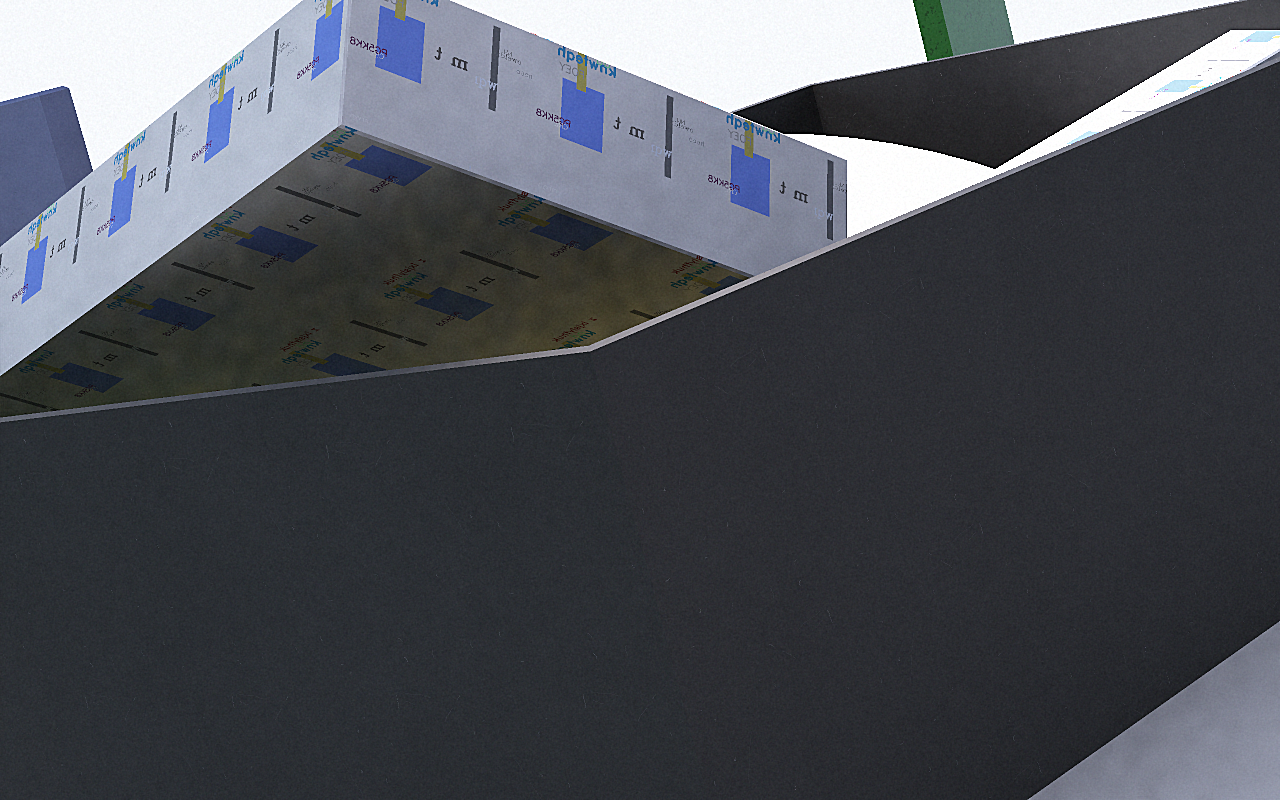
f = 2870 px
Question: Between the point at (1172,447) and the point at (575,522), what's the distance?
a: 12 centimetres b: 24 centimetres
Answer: b

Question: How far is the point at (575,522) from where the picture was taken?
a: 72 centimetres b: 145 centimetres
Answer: a

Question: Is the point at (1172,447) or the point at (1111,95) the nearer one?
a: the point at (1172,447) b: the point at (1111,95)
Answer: a

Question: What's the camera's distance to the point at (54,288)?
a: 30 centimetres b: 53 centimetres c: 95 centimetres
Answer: c

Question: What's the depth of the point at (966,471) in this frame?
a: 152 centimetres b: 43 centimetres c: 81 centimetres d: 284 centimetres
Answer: c

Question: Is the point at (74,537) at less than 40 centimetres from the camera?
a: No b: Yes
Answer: a

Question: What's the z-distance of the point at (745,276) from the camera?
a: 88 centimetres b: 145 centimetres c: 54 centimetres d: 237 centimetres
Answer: a

